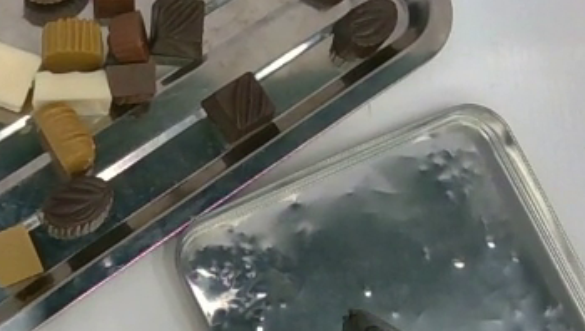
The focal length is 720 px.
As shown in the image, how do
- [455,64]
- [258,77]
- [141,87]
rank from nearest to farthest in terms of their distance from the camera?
[141,87] < [258,77] < [455,64]

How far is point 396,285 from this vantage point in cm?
35.7

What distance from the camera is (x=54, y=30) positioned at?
0.325 meters

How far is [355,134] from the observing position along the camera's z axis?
1.241ft

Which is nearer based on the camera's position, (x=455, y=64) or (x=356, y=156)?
(x=356, y=156)

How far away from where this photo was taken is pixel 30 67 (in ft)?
1.057

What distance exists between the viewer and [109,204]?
1.060ft

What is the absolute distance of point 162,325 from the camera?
323 millimetres

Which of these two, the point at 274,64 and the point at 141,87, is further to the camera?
the point at 274,64

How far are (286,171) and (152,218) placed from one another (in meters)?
0.071

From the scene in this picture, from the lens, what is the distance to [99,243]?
0.323m

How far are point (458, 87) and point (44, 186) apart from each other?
0.219 m

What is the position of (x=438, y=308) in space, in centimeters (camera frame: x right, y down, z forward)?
(6.8, 6.9, 36.0)

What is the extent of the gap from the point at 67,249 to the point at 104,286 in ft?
0.079

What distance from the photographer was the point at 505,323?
36.8cm

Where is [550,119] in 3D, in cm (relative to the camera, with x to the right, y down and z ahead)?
(13.2, -2.3, 41.1)

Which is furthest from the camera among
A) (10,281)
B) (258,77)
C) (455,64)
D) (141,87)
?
(455,64)

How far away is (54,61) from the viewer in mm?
324

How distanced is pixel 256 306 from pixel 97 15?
160 millimetres

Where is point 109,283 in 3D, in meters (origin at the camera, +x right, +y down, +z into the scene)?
(-0.084, 0.054, 0.322)

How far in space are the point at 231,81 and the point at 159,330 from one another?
0.123 metres

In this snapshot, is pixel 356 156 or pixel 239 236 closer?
pixel 239 236

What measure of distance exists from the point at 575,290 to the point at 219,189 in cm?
18.5
